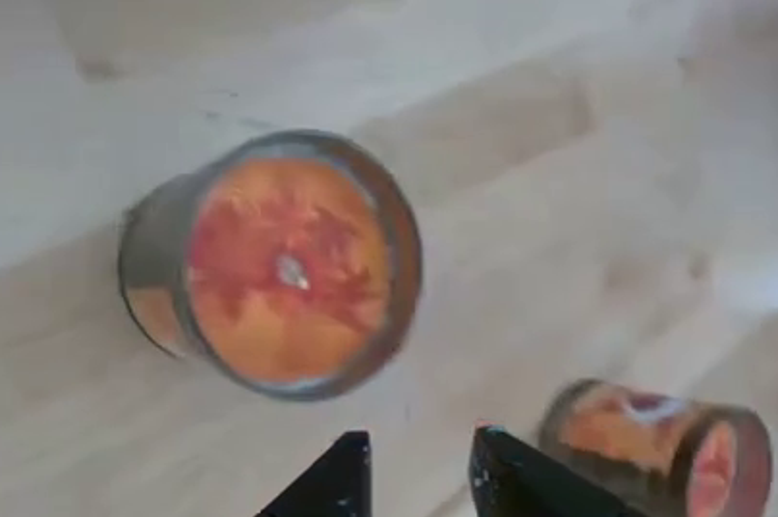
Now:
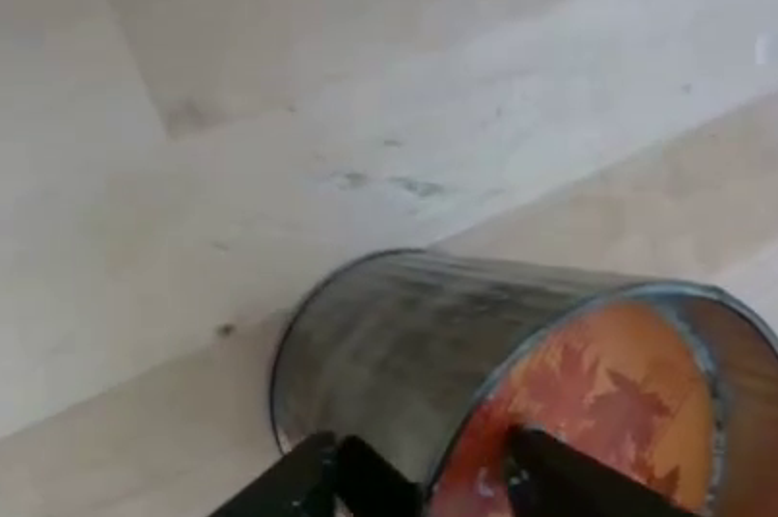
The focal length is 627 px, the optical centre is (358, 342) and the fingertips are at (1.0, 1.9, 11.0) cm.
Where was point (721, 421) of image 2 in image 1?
[387, 239]
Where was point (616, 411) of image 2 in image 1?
[323, 230]
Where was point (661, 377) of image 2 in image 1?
[348, 210]
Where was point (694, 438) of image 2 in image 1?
[374, 250]
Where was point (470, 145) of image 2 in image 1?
[289, 98]
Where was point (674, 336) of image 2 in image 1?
[351, 186]
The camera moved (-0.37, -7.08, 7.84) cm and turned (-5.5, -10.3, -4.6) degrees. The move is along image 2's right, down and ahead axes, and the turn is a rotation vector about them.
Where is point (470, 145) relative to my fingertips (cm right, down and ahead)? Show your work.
Match in image 1: (289, 98)
Lens distortion: small
Without the rotation = (289, 98) rotated by (5.5, 10.3, 4.6) degrees = (425, 26)
Disparity in y = 26 - 145 = -119 px
Pixels from centre = 26 - 342 = -316 px
Depth = (focal length * move down - pixels from centre * move ahead) / disparity = (627 * (-7.08) - (-316) * 7.84) / (-119) = (-4439.16 - (-2477.44)) / (-119) = -1961.72 / (-119) = 16.5 cm
Right of the camera = (x - centre x) * depth / focal length = (470 - 358) * 16.5 / 627 = 2.9 cm
Down from the camera = (y - centre y) * depth / focal length = (145 - 342) * 16.5 / 627 = -5.2 cm
From the fingertips = (right, down, depth) - fingertips = (2.9, -5.2, 16.5) - (1.0, 1.9, 11.0) = (1.9, -7.1, 5.5) cm
Between the fingers? no
